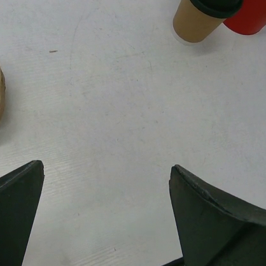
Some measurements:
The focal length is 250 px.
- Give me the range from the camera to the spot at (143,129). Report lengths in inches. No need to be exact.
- 15 in.
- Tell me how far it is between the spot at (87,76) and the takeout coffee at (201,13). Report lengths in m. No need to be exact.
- 0.19 m.
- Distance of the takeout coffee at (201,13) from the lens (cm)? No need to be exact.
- 37 cm.
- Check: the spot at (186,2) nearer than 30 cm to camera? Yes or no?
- No.
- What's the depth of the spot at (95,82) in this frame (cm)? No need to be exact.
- 39 cm.
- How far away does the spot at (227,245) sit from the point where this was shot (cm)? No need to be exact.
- 7 cm.
